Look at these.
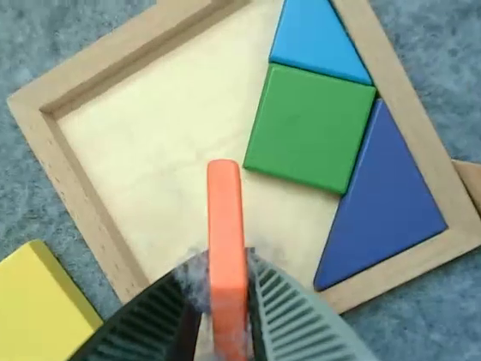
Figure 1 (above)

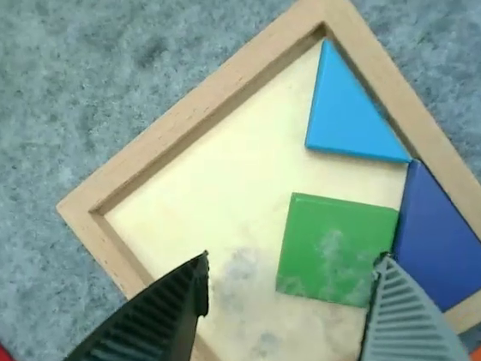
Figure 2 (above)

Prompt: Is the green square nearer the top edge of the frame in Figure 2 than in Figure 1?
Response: no

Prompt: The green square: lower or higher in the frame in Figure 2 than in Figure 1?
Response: lower

